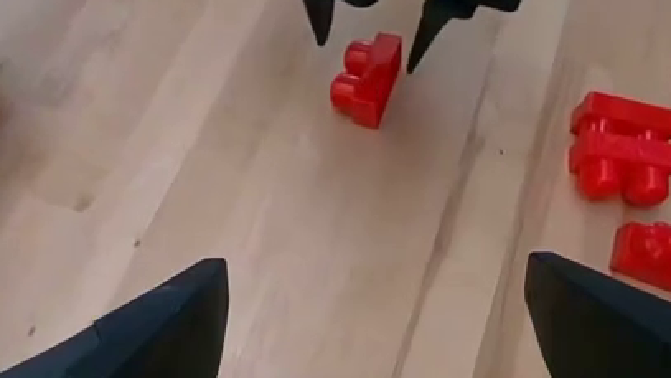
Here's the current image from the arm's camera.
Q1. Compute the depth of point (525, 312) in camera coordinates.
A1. 350 mm

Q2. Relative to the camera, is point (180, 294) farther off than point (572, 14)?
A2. no

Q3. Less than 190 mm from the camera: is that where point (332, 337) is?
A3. no

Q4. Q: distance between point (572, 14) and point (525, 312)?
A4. 256 mm

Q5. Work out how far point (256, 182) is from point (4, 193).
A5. 178 mm

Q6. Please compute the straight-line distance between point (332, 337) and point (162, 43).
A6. 263 mm

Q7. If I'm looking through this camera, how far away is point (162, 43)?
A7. 422 mm

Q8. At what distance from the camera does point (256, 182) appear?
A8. 378 mm

